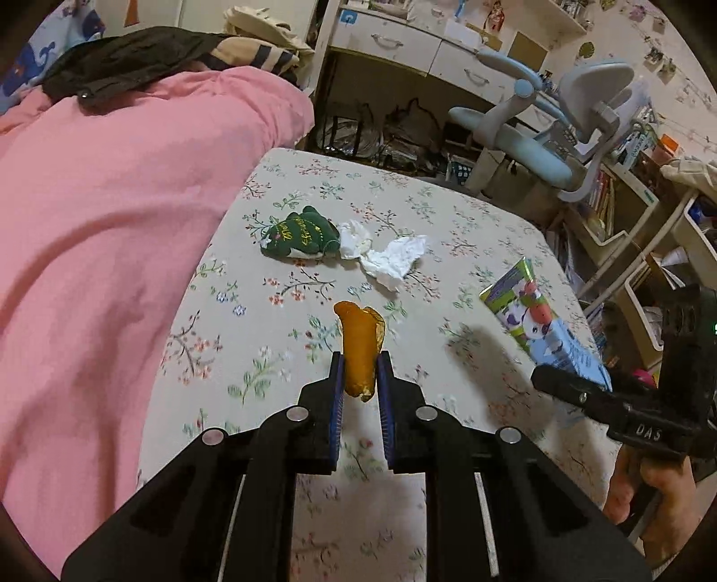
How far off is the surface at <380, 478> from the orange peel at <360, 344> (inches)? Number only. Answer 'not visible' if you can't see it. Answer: 3.9
